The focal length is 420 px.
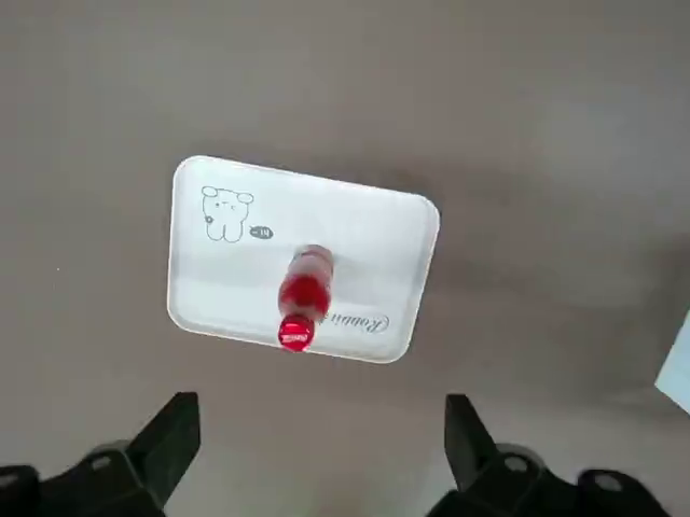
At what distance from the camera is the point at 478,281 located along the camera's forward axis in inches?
20.46

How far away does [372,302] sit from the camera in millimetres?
526

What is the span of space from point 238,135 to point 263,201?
0.258 feet

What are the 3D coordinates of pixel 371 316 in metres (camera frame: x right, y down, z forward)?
(0.031, 0.066, 0.532)

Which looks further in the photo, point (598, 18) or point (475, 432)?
point (598, 18)

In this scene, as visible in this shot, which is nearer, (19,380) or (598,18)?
(598,18)

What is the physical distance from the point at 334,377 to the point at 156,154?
1.159ft

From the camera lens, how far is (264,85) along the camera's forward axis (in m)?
0.450

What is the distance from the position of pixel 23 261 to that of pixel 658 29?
76.7cm

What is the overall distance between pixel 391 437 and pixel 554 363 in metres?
0.245

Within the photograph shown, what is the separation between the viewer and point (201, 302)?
52.8cm

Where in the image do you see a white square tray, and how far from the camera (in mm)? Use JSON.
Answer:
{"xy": [205, 281], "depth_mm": 519}

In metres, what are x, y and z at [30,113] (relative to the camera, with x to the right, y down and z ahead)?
(-0.350, -0.167, 0.459)

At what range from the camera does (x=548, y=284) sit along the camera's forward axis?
0.521 metres

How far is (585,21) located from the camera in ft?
1.410

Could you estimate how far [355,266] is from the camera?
1.677 feet

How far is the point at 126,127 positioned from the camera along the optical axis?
0.464 m

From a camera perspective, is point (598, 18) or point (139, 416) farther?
point (139, 416)
